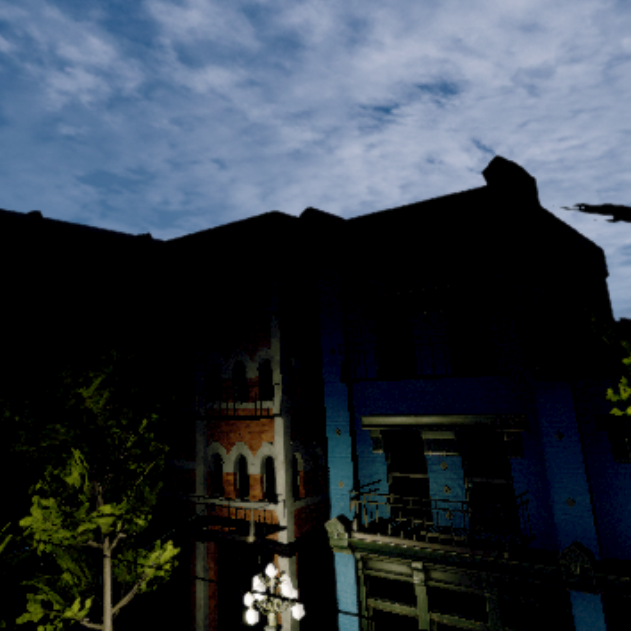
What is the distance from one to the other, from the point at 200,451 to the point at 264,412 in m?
2.59

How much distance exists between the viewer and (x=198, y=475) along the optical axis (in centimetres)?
1731

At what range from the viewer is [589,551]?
1103 centimetres

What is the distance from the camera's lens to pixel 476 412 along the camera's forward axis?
41.3ft

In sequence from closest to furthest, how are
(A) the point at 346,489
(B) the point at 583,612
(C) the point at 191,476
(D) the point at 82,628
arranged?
(B) the point at 583,612, (A) the point at 346,489, (C) the point at 191,476, (D) the point at 82,628

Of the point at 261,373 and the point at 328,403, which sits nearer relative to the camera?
the point at 328,403

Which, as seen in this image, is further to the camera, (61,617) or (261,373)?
(261,373)

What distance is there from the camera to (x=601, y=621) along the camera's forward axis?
10.9 meters

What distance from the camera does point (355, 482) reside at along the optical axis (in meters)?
14.1

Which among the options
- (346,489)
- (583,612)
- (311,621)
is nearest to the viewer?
(583,612)

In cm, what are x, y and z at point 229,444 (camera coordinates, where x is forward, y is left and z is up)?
(1689, 249, -346)

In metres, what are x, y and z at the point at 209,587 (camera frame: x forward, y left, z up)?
(17.04, 2.96, -7.17)

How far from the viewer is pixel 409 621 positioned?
43.8 ft

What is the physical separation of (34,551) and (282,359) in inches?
401

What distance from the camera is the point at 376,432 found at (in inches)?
543

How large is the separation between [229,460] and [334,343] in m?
5.00

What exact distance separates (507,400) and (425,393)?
1.81 meters

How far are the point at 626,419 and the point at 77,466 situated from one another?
10094 mm

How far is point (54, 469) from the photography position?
41.4ft

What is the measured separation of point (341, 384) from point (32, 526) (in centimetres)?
719

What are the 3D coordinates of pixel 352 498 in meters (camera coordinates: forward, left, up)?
(12.86, -0.72, -3.67)

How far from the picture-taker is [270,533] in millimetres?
14876

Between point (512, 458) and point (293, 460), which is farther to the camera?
point (293, 460)
